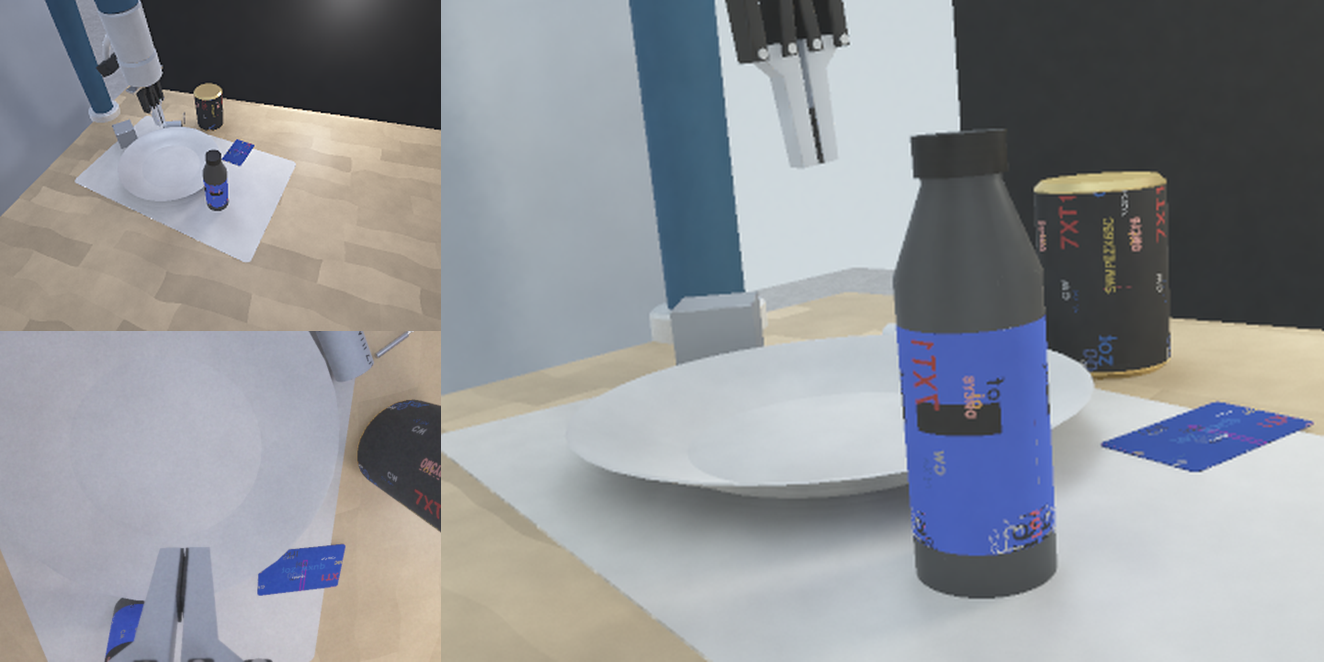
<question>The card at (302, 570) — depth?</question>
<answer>about 32.2 cm</answer>
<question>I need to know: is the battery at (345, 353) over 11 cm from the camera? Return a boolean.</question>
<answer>true</answer>
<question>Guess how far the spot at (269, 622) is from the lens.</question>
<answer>about 34.9 cm</answer>
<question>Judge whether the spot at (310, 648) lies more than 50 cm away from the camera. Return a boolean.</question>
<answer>false</answer>
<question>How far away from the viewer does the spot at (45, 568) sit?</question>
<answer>about 27.6 cm</answer>
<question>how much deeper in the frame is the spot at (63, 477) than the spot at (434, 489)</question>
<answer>about 4.4 cm</answer>
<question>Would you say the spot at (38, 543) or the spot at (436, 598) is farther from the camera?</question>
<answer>the spot at (436, 598)</answer>
